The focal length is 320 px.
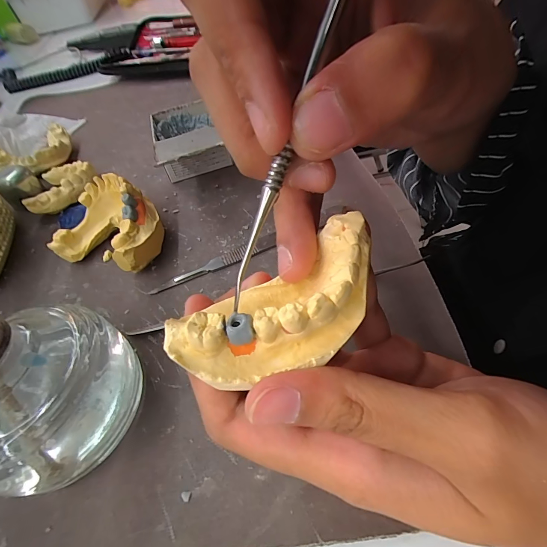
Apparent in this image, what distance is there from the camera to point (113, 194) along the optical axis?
219 millimetres

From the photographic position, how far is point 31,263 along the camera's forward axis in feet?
0.758

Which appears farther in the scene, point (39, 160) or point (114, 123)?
point (114, 123)

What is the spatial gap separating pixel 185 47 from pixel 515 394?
533 mm

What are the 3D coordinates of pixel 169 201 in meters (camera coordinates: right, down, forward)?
(-0.083, -0.057, 0.254)

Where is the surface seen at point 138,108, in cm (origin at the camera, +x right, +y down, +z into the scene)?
(-15.3, -18.7, 36.2)

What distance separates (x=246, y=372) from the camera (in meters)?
0.091

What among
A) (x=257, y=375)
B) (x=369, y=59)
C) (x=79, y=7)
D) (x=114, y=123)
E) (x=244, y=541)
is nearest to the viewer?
(x=369, y=59)

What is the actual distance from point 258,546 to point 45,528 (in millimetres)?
87

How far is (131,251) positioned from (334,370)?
0.148 meters

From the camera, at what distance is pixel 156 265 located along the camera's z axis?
212mm

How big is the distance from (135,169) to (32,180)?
0.084 metres

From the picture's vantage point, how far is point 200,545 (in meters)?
0.115

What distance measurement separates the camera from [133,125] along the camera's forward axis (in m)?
0.343

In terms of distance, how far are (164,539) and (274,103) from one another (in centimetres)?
15.0

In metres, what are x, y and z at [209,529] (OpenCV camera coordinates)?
(-0.024, 0.095, 0.119)

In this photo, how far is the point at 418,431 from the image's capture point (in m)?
0.079

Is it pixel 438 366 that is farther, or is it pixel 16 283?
pixel 16 283

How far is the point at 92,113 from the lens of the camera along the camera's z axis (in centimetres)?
37.6

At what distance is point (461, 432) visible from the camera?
0.077 metres

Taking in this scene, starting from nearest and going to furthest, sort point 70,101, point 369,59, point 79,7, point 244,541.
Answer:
point 369,59 < point 244,541 < point 70,101 < point 79,7

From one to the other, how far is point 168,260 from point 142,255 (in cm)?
2.0

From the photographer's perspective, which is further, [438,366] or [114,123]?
[114,123]
